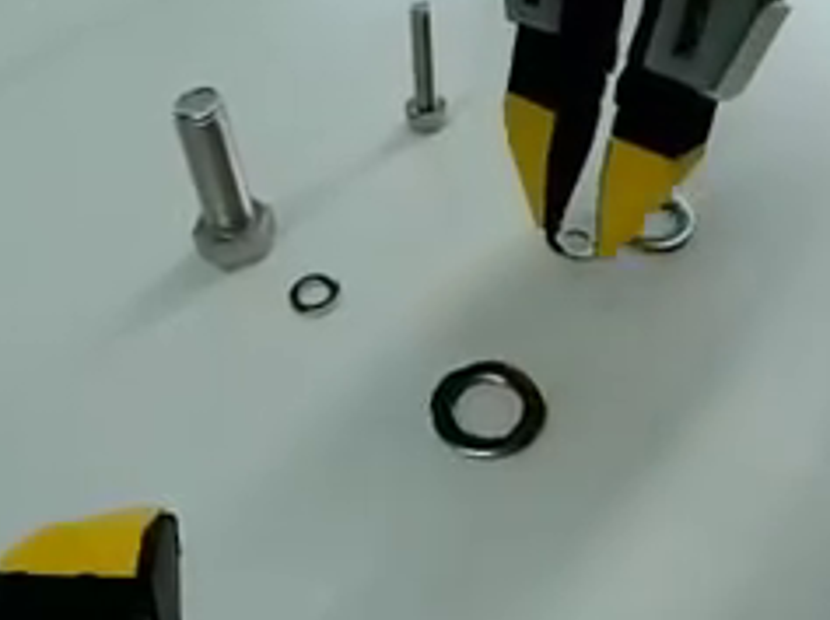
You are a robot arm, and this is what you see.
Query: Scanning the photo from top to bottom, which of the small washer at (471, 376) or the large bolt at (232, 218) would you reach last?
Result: The small washer
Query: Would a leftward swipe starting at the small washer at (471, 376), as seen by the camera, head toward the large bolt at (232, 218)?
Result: Yes
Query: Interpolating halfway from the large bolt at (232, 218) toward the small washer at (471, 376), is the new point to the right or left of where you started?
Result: Right
